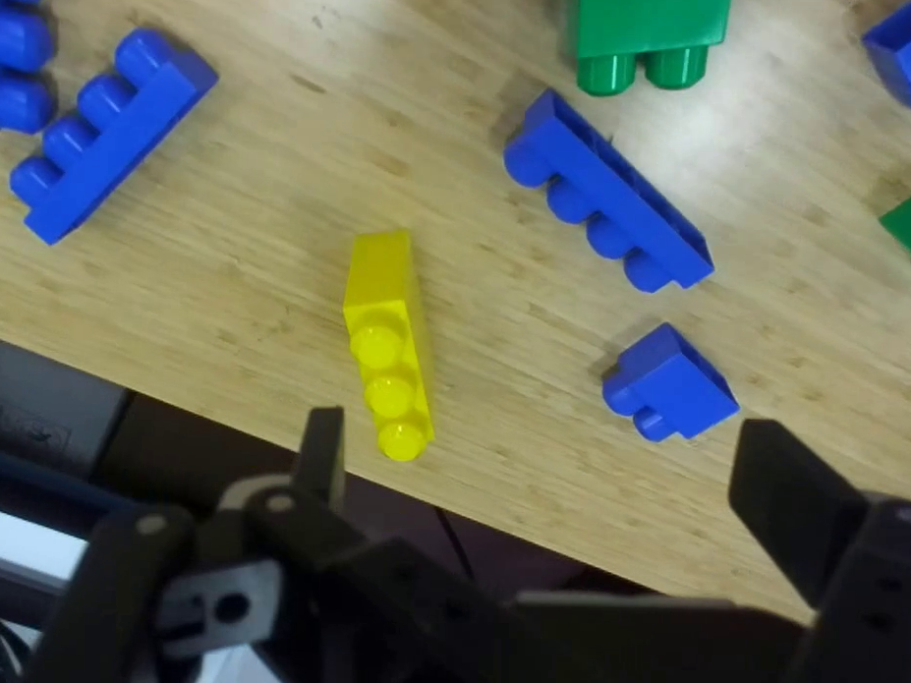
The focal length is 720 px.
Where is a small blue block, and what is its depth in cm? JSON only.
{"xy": [674, 387], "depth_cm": 42.9}
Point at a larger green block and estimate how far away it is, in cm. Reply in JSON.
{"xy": [650, 25], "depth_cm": 30.7}
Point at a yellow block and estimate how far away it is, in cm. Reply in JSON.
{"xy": [390, 329], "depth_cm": 34.1}
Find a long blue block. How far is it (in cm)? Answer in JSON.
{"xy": [615, 197], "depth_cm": 35.4}
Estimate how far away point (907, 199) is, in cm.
38.5
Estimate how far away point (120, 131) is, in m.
0.341
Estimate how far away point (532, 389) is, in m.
0.476
